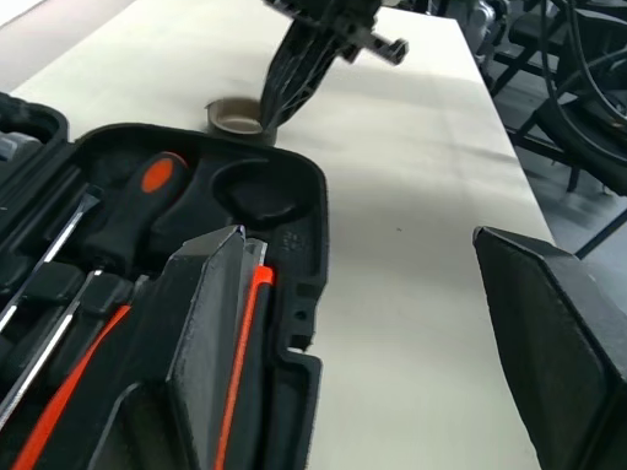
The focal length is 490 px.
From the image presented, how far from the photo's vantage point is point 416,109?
1.350ft

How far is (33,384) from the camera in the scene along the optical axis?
0.548 feet

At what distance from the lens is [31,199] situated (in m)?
0.219

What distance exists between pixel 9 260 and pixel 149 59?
262 mm

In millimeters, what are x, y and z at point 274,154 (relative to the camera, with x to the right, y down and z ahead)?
(-22, -46, 273)

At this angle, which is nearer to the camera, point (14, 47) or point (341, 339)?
point (341, 339)

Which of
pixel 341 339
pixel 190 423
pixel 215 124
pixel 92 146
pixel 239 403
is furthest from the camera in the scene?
pixel 215 124

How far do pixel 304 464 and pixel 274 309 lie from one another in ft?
0.207

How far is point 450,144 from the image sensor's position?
0.376m

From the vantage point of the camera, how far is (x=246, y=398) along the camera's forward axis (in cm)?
16.9

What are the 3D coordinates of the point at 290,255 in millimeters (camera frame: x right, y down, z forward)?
(-11, 10, 225)

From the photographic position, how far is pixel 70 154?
0.248m

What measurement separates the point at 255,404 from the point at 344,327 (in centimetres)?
6.7

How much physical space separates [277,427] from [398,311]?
0.095 meters

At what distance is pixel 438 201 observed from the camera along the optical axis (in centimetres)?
31.2

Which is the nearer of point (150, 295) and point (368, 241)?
point (150, 295)

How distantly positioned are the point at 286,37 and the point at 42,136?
5.93 inches

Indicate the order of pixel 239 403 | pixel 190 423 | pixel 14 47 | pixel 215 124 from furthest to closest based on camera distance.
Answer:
pixel 14 47, pixel 215 124, pixel 239 403, pixel 190 423

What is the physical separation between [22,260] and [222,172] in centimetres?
10.7

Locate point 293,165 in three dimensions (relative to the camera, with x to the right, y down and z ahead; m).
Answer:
(-0.011, -0.039, 0.271)

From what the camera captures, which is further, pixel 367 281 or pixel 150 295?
pixel 367 281

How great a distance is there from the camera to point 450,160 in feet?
1.173

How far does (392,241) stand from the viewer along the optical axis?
274 millimetres
